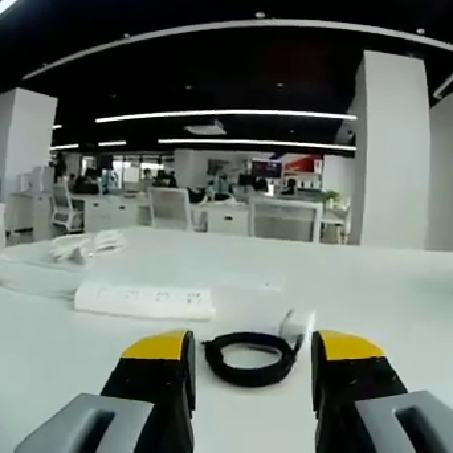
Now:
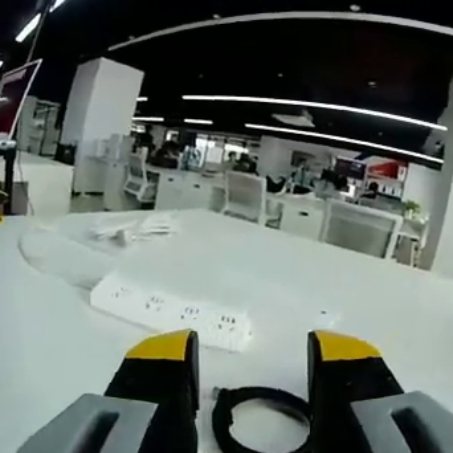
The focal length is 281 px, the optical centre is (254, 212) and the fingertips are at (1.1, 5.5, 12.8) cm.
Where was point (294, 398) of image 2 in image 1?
[268, 336]
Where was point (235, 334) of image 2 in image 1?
[202, 305]
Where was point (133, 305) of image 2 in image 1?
[114, 299]
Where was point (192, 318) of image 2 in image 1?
[165, 299]
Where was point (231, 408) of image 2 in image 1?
[219, 349]
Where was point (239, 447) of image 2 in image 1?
[231, 369]
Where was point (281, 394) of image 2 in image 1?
[256, 336]
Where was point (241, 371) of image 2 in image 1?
[218, 330]
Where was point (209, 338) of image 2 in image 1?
[184, 312]
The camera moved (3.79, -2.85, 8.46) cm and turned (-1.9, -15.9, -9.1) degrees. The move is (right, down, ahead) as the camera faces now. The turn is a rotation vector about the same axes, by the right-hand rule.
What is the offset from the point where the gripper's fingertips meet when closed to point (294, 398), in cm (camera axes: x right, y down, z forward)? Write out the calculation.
Same point in image 1: (268, 336)
Lens distortion: too large to triangulate
Depth ~ 21.3 cm
Right of the camera ~ 3.7 cm
Down from the camera ~ 16.9 cm
From the fingertips = (right, down, depth) - fingertips = (3.7, 16.9, 21.3) - (1.1, 5.5, 12.8) = (2.6, 11.4, 8.5) cm
Between the fingers? no
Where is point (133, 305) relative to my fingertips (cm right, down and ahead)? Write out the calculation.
Same point in image 1: (114, 299)
Lens distortion: too large to triangulate
Depth ~ 30.8 cm
Right of the camera ~ -14.9 cm
Down from the camera ~ 11.4 cm
From the fingertips = (right, down, depth) - fingertips = (-14.9, 11.4, 30.8) - (1.1, 5.5, 12.8) = (-16.0, 5.9, 18.0) cm
Between the fingers? no
